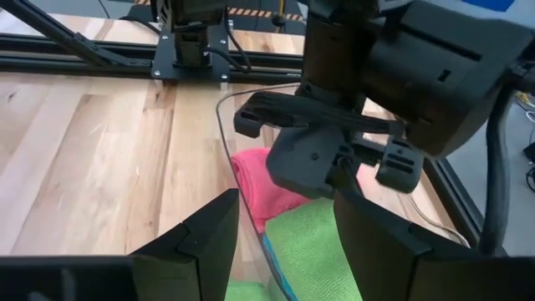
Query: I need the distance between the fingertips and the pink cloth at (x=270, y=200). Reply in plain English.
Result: The gap from the gripper tips to the pink cloth at (x=270, y=200) is around 19 centimetres.
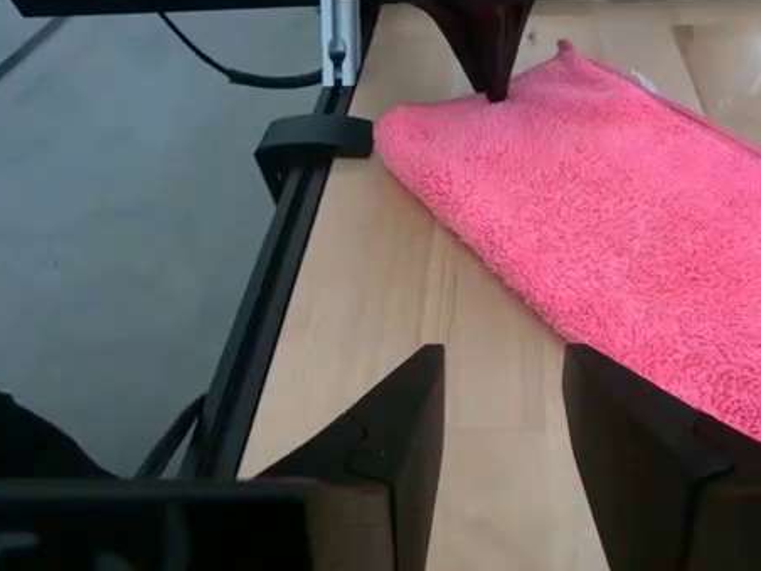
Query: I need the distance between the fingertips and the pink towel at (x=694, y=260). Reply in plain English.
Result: The gap from the gripper tips to the pink towel is around 15 centimetres.
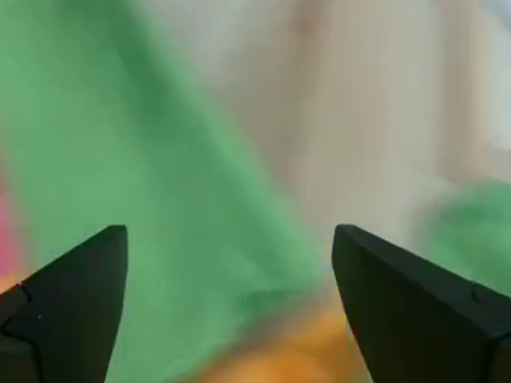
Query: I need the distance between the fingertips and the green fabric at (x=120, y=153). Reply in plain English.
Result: The gap from the gripper tips to the green fabric at (x=120, y=153) is around 10 centimetres.
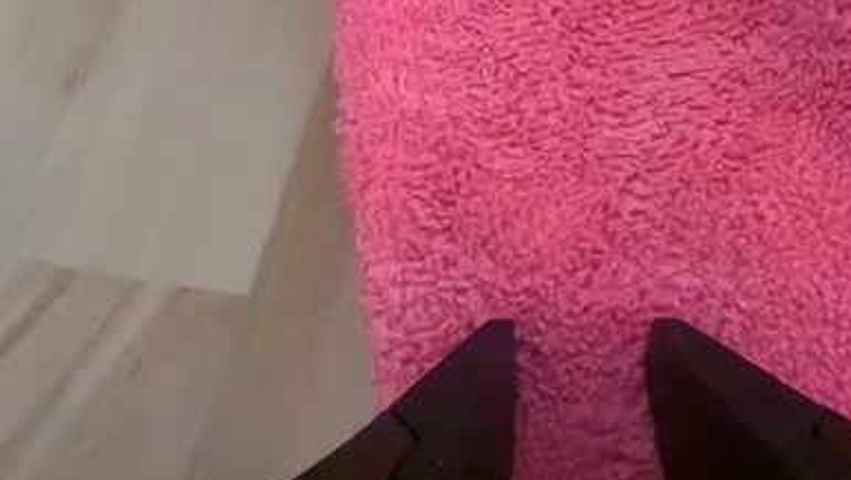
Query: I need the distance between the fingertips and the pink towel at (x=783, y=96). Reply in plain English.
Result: The gap from the gripper tips to the pink towel is around 6 centimetres.
